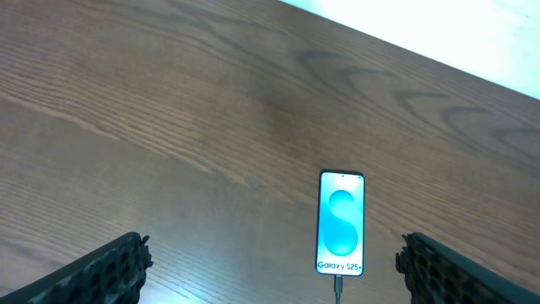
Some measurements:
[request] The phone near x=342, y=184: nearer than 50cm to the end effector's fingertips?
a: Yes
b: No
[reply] a
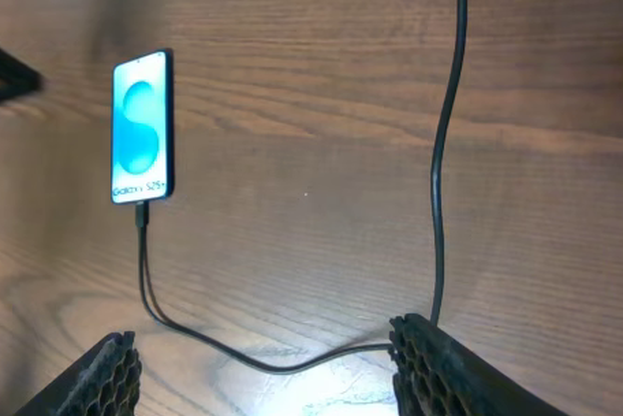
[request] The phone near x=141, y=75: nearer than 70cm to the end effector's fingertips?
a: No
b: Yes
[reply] b
